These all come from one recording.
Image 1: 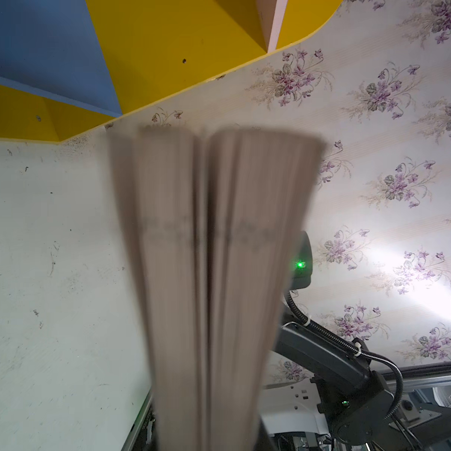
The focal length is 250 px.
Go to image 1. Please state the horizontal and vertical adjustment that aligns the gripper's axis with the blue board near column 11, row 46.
left: 7.4 inches; up: 4.7 inches
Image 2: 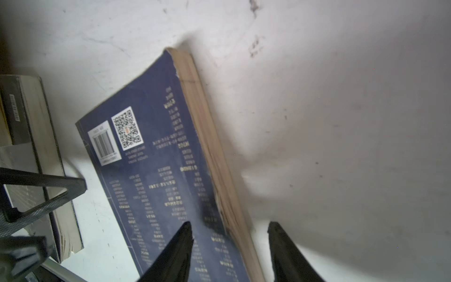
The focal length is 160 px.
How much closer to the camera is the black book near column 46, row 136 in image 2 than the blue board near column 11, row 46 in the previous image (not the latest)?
2.9 inches
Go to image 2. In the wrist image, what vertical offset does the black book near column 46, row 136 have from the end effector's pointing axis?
up: 0.6 inches
